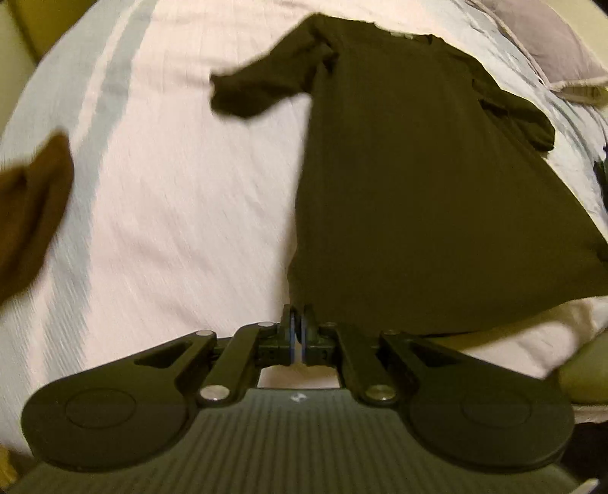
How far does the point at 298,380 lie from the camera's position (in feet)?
0.742

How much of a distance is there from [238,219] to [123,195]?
136 millimetres

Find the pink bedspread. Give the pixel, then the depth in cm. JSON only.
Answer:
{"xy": [182, 198], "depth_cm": 26.9}

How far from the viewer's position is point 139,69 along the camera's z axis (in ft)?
1.108

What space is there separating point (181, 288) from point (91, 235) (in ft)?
0.409

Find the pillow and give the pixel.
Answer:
(547, 42)

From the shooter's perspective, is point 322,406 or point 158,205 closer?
point 322,406

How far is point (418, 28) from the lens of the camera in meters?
0.468

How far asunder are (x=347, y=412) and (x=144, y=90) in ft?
1.491

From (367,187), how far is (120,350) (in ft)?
0.963

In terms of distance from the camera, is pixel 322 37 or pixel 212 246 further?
pixel 322 37

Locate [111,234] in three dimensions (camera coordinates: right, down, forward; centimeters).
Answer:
(-19.6, -1.9, 24.5)

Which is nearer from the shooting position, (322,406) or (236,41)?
(322,406)

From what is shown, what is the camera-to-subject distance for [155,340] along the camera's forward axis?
0.222 metres

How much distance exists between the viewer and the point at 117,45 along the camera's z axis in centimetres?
35.5

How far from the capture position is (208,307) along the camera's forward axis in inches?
9.38

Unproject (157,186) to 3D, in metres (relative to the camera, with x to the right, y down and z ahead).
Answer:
(-0.154, -0.071, 0.270)

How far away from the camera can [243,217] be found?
10.63 inches

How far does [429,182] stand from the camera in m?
0.295
